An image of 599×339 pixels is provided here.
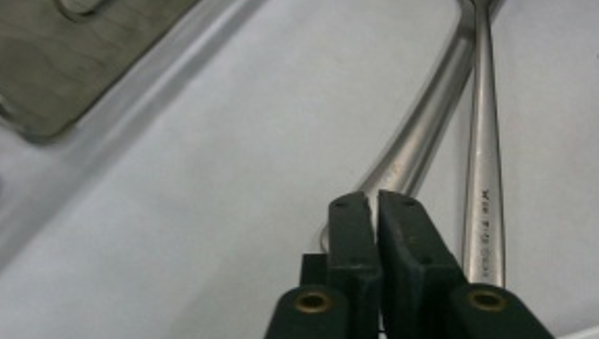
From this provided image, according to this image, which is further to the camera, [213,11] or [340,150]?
[213,11]

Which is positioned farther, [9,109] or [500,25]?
[500,25]

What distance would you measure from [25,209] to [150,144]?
0.05 metres

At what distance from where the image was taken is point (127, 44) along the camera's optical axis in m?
0.18

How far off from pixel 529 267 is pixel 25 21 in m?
0.17

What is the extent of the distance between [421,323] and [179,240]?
100mm

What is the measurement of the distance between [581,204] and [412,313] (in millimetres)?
112

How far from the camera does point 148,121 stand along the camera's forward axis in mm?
175

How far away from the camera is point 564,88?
0.574ft

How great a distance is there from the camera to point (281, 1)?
0.20 m

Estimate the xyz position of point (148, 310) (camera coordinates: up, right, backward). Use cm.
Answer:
(-4.4, -4.6, -14.0)

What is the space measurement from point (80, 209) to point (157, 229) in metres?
0.03

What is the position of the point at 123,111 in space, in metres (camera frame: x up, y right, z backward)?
(0.022, -0.066, -0.178)

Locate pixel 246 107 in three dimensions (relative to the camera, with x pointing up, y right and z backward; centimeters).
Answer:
(2.4, -2.0, -17.7)

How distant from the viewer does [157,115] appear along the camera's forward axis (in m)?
0.18

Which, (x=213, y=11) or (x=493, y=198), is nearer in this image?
(x=493, y=198)

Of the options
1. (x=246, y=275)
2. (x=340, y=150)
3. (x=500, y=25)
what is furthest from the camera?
(x=500, y=25)

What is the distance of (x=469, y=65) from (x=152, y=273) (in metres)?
0.14

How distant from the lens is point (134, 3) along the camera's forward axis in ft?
0.56

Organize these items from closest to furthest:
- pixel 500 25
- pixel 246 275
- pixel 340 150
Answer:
1. pixel 246 275
2. pixel 340 150
3. pixel 500 25

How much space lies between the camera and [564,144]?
0.531 ft

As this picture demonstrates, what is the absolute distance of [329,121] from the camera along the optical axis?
0.17 metres

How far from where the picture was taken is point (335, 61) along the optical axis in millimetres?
187
